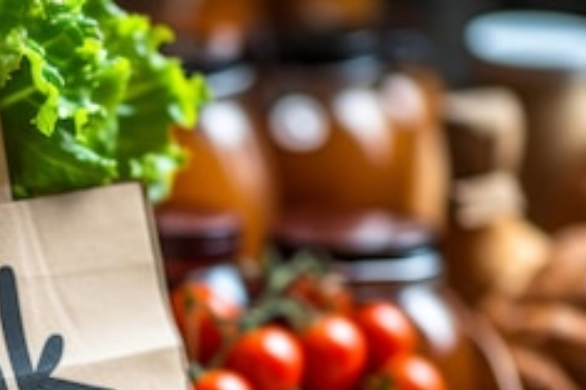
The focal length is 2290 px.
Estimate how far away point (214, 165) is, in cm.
117.0
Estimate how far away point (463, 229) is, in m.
1.238
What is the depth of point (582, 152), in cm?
136.4
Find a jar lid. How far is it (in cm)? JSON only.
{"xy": [363, 242], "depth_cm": 110.6}
